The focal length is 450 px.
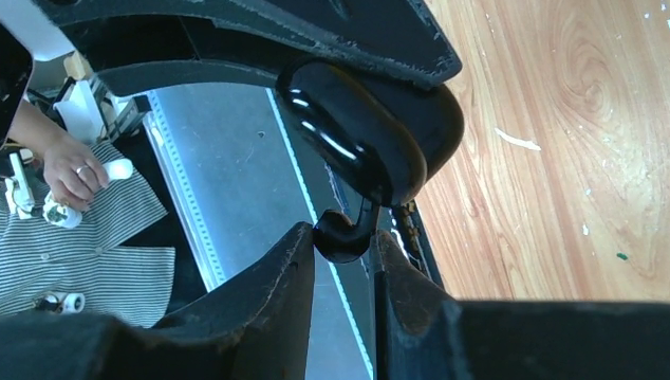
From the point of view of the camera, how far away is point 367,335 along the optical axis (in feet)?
1.655

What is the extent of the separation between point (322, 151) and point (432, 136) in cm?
3.6

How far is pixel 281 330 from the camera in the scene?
9.2 cm

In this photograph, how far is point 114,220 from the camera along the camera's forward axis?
0.984m

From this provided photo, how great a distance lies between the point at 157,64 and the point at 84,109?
3.125 feet

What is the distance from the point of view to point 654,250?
0.824ft

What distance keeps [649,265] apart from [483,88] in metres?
0.149

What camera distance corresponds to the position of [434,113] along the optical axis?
0.138 meters

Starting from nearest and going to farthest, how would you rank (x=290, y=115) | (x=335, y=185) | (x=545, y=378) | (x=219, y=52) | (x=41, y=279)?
(x=545, y=378) < (x=290, y=115) < (x=219, y=52) < (x=335, y=185) < (x=41, y=279)

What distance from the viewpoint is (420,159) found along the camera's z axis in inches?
4.84

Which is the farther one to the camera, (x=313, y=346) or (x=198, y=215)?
(x=198, y=215)

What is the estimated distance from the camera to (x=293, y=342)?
0.107m

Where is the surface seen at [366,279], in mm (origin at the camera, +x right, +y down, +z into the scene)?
(33, 94, 477)

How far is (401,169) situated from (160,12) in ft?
0.276

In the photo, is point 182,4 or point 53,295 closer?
point 182,4

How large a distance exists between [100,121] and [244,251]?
1.655ft

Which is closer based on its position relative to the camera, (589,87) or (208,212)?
(589,87)

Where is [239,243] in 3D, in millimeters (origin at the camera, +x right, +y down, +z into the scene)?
(-145, 82, 706)

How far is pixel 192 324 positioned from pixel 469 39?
282 mm

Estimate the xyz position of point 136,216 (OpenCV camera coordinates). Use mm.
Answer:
(-428, 57, 1007)

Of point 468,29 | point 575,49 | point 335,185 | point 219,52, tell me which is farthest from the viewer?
point 335,185

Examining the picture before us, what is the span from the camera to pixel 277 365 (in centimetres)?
8.9

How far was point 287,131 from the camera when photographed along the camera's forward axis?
0.501 meters
